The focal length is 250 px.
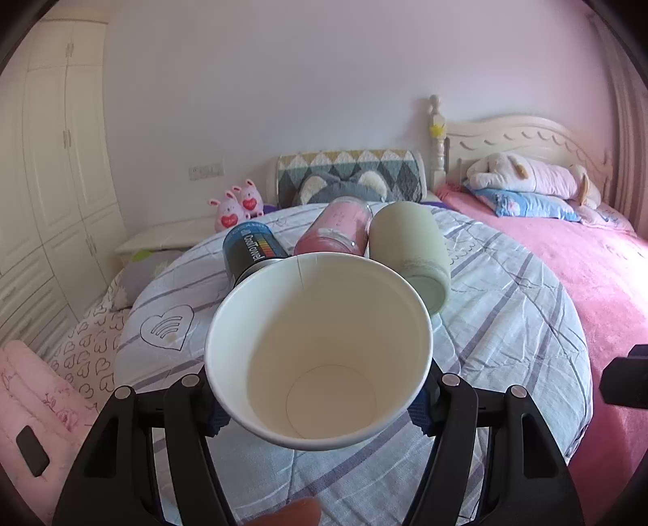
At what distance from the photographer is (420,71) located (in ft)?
2.96

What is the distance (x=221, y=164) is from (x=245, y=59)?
2.130ft

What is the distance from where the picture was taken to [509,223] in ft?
2.39

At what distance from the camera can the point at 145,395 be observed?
0.07 meters

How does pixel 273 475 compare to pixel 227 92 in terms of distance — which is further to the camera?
pixel 227 92

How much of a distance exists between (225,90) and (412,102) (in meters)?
1.00

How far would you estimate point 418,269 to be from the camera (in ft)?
0.55

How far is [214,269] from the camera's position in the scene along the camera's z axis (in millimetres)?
302

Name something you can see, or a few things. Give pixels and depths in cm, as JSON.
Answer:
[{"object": "black can", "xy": [251, 251], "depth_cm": 19.6}, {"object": "pink jar", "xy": [336, 231], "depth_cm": 22.2}, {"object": "white paper cup", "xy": [320, 352], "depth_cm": 12.0}, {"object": "pale green cup", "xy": [413, 255], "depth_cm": 17.6}]

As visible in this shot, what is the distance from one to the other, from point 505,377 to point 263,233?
235 millimetres

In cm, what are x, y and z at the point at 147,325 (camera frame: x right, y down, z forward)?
(-17.4, 6.0, 20.6)

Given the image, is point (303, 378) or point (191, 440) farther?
point (303, 378)

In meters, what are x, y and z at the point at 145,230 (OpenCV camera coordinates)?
(-1.246, -0.260, 1.478)

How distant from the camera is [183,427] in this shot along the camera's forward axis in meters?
0.05

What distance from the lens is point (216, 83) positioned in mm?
1045

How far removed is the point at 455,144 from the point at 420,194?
1.288 feet

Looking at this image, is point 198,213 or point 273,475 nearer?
point 273,475

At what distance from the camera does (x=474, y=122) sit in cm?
96.8
